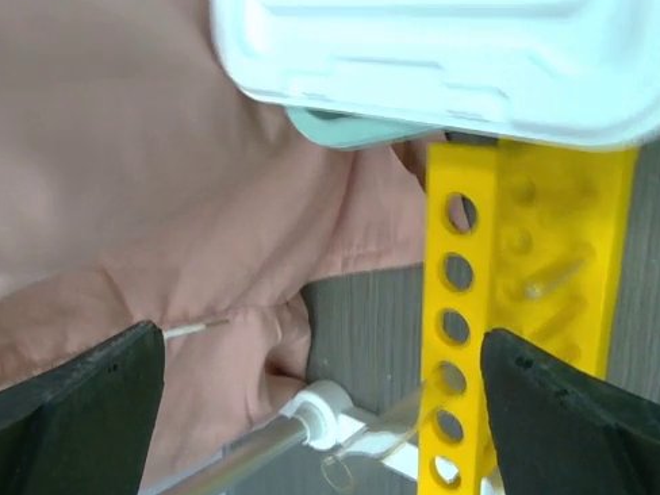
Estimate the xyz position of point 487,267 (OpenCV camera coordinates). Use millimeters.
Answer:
(79, 10, 293)

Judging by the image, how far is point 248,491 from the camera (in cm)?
67.6

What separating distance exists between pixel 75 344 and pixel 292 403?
22.7 cm

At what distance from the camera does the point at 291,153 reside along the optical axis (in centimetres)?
34.5

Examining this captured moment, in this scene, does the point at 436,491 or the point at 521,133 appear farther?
the point at 436,491

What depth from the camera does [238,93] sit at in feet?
0.907

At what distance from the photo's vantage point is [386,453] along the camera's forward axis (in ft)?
1.553

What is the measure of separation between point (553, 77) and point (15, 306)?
0.928 feet

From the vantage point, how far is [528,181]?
0.305 m

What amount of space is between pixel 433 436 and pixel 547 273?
11.9 centimetres

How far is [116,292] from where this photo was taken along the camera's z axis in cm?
35.3

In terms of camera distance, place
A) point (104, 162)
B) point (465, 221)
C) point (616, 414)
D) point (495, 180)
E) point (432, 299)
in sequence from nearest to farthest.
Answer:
point (616, 414), point (104, 162), point (495, 180), point (432, 299), point (465, 221)

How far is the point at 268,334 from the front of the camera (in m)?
0.442

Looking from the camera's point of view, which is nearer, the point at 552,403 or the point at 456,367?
the point at 552,403

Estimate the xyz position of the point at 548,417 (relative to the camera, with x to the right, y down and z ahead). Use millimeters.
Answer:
(38, 30, 102)

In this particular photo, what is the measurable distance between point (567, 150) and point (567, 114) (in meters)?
0.153

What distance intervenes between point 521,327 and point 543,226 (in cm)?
5.6

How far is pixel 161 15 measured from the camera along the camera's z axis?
0.778ft

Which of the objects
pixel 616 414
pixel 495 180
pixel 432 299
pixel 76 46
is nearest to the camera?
pixel 616 414

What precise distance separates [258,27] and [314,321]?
12.40 inches

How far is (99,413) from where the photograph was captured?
0.106m

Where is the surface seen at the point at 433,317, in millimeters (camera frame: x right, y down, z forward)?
(57, 39, 323)
